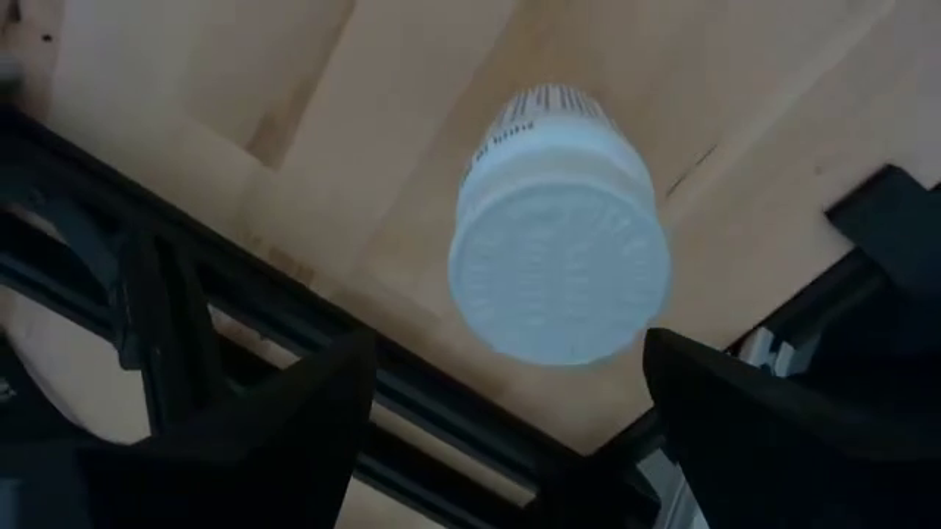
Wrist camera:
> How far are the gripper fingertips from the white-capped medicine bottle at pixel [559, 265]?
A. 6 centimetres
B. 9 centimetres
C. 4 centimetres
D. 2 centimetres
D.
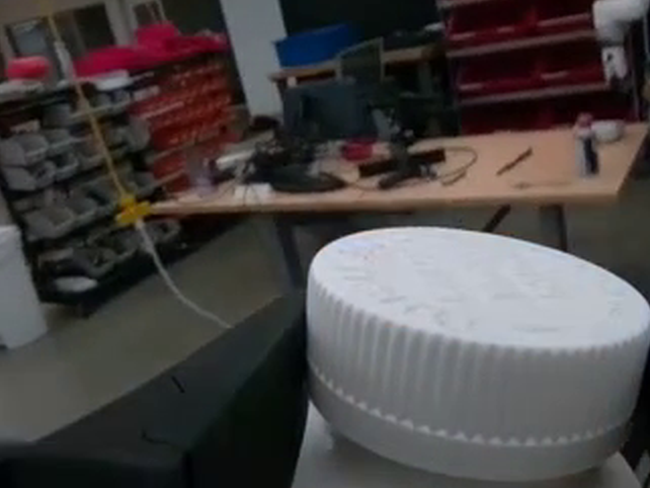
> How far are the gripper fingertips from the large white plastic medicine bottle at pixel [474, 373]?
A. 7 centimetres
B. 3 centimetres
B.
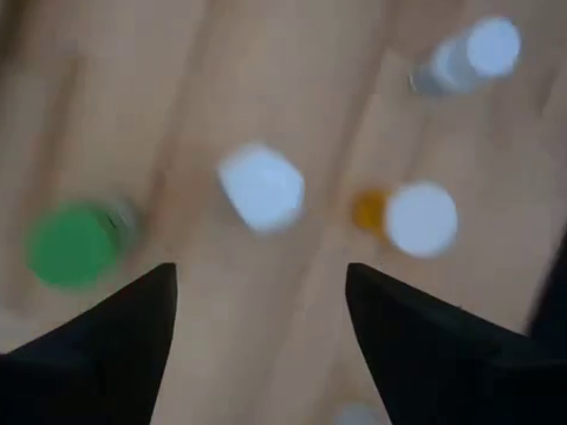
> How far are the gripper fingertips from the white cap?
A. 18 centimetres
B. 64 centimetres
C. 33 centimetres
D. 122 centimetres
A.
